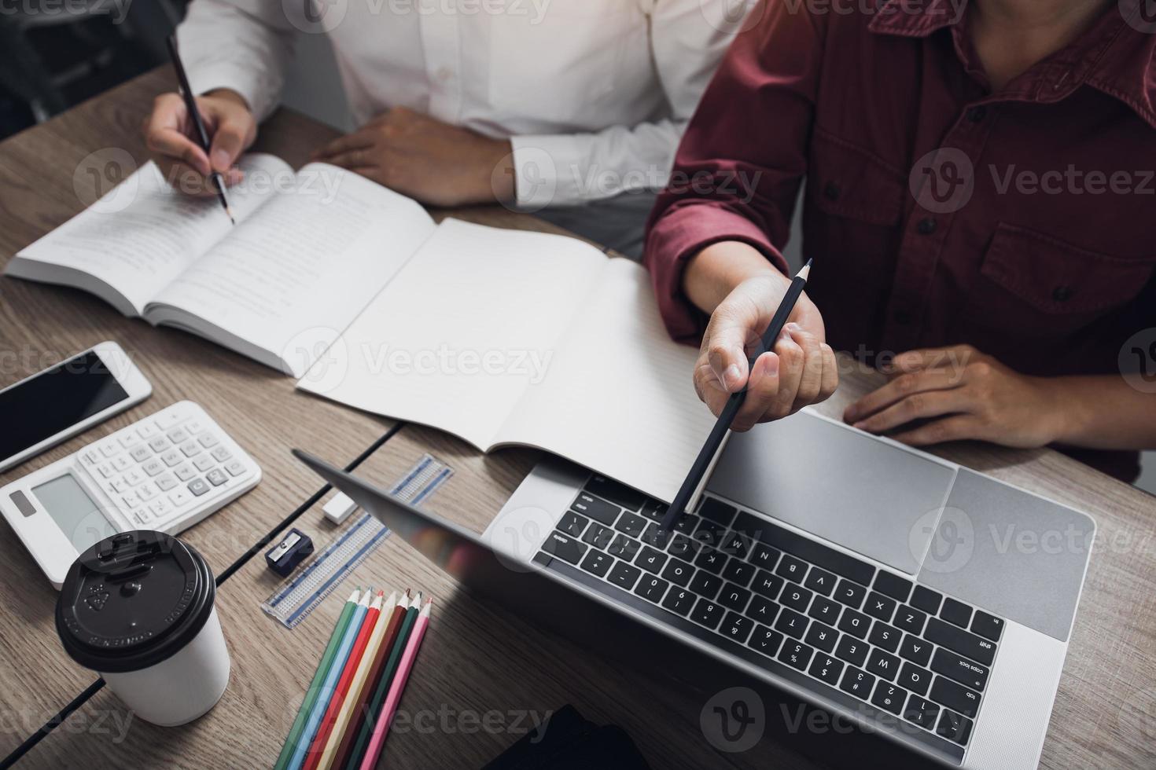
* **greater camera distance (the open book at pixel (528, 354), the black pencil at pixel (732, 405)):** the open book
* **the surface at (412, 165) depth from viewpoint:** 867 millimetres
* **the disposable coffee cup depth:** 503 millimetres
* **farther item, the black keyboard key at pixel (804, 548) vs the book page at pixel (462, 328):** the book page
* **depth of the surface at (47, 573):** 593 millimetres
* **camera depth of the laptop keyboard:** 586 millimetres
